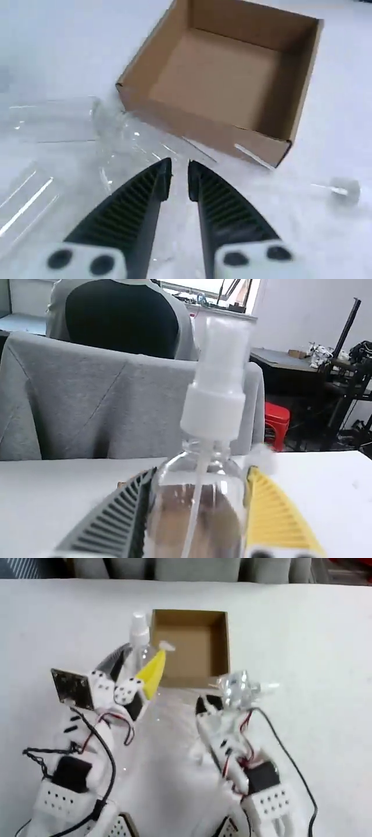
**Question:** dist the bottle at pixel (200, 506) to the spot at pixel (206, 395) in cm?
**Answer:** 4.1 centimeters

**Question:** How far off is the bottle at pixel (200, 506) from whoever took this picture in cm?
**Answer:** 9.8 centimeters

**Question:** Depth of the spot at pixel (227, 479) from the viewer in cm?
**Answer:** 10.0 centimeters

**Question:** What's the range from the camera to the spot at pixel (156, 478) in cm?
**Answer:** 10.8 centimeters

